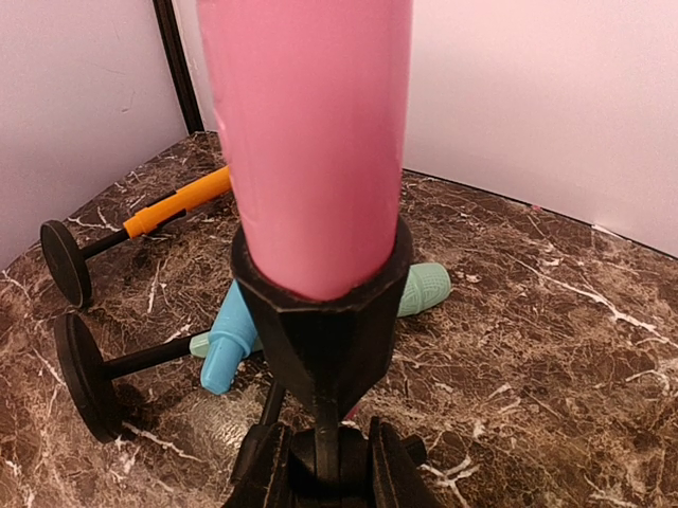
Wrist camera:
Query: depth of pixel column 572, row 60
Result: 32.2 cm
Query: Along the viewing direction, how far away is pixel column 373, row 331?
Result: 7.5 cm
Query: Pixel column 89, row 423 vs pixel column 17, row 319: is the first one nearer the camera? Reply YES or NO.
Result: YES
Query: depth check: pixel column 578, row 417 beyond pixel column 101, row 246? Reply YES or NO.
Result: NO
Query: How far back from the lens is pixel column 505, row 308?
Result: 32.6 cm
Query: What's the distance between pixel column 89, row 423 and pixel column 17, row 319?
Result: 31.6 cm
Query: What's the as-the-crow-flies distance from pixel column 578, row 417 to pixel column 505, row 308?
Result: 13.0 cm
